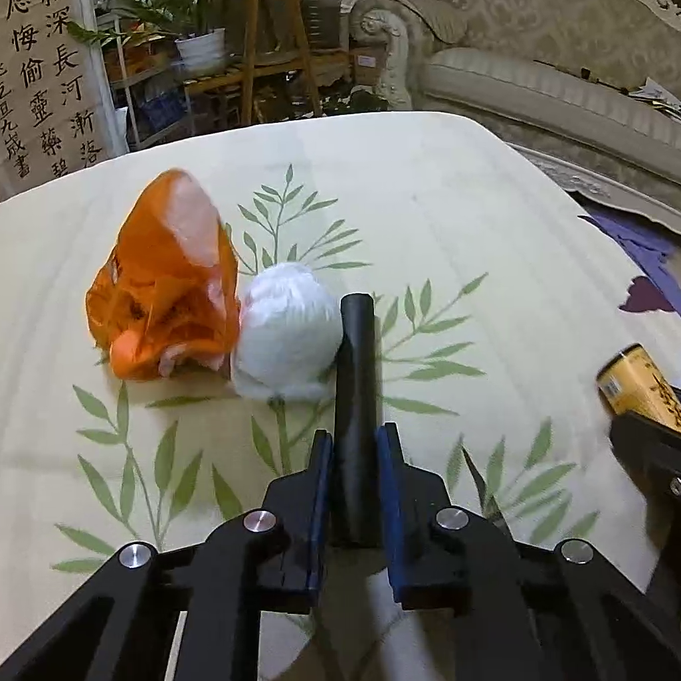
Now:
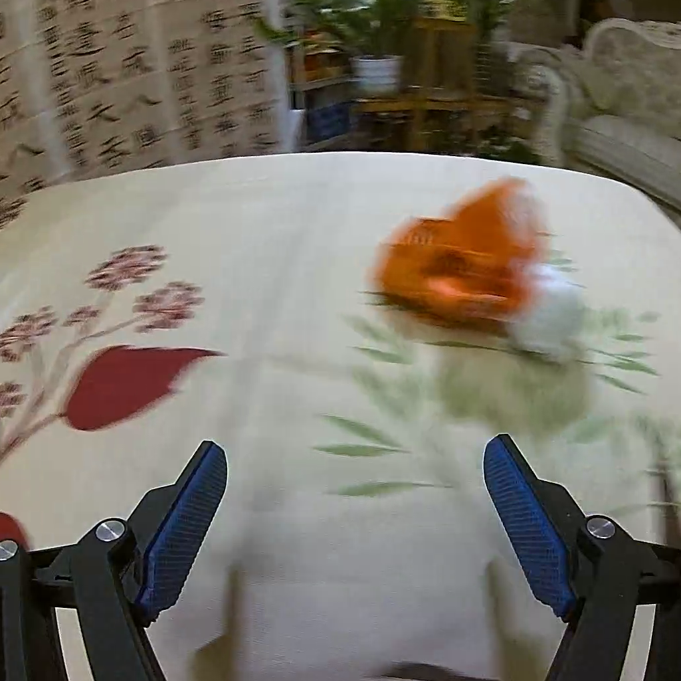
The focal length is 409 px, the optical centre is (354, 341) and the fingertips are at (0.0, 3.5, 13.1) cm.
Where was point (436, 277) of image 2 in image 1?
[127, 323]
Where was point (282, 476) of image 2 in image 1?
[29, 605]
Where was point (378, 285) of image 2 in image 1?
[97, 339]
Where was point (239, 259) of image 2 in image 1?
out of view
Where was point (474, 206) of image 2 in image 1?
[131, 224]
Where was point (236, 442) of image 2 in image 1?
out of view
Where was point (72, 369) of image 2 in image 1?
out of view
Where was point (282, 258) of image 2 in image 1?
[28, 321]
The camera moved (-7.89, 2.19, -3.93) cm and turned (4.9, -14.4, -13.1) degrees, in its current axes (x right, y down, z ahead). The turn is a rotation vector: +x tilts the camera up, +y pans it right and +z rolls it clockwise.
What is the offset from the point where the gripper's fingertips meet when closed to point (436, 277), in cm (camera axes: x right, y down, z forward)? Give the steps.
Match in image 1: (127, 323)
Lens distortion: too large to triangulate
Estimated depth ≈ 17.5 cm
Right of the camera = (x − centre x) × depth ÷ focal length = (436 − 354) × 17.5 ÷ 409 = 3.5 cm
Down from the camera = (y − centre y) × depth ÷ focal length = (277 − 341) × 17.5 ÷ 409 = -2.7 cm
Offset = (right, down, depth) − fingertips = (3.5, -2.7, 17.5) − (0.0, 3.5, 13.1) = (3.5, -6.2, 4.4) cm
Is that point where the fingertips would close? no
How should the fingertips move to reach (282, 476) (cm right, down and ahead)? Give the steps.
Match in image 1: (29, 605)
Lens distortion: too large to triangulate
Estimated depth ≈ 14.4 cm
Right of the camera ≈ -2.7 cm
Down from the camera ≈ 5.0 cm
Offset = (right, down, depth) − fingertips = (-2.7, 5.0, 14.4) − (0.0, 3.5, 13.1) = (-2.7, 1.5, 1.3) cm
Is that point where the fingertips would close? no
